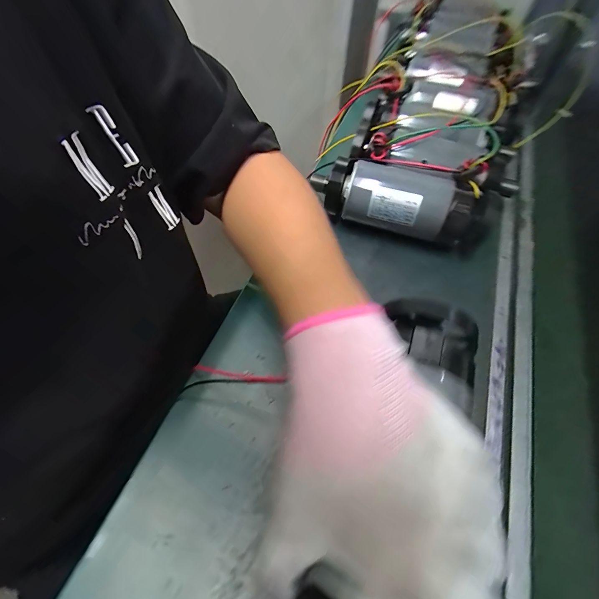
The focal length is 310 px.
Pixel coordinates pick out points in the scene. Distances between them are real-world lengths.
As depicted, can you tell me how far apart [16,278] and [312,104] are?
1136mm

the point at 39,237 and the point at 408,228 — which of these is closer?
the point at 39,237

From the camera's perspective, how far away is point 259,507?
0.274 m

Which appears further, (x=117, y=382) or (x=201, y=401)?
(x=201, y=401)

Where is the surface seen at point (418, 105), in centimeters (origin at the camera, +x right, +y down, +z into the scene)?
(19.9, -32.5, 52.3)

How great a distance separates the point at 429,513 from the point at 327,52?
3.896 feet

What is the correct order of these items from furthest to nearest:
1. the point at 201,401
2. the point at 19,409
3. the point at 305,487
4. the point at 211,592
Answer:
the point at 201,401 > the point at 211,592 > the point at 19,409 > the point at 305,487

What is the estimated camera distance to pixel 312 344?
0.152 meters

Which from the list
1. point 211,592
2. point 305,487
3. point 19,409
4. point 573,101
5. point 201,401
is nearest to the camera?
point 305,487

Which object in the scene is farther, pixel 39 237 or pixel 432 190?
pixel 432 190

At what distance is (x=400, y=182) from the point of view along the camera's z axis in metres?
0.397

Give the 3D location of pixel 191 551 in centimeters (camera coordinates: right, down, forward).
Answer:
(-8.9, 20.8, 25.9)

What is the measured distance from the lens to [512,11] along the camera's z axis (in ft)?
1.993

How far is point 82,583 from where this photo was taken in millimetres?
242

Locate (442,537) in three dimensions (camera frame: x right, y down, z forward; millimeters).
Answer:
(57, 94, 124)

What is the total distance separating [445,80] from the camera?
548 mm

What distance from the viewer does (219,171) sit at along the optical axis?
264 millimetres

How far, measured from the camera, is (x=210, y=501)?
0.907 ft

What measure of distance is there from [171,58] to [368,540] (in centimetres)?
30.3

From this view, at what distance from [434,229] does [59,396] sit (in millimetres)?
436

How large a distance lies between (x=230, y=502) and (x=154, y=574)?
0.240 ft

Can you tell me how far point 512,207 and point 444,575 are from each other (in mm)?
508

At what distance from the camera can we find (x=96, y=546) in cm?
25.5
